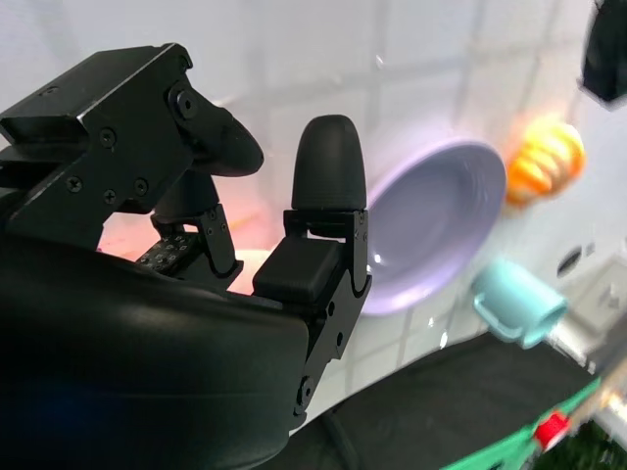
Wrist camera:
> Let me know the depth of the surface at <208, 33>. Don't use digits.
Two hundred three millimetres
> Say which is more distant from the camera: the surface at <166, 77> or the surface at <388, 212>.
The surface at <388, 212>
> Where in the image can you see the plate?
<441, 225>
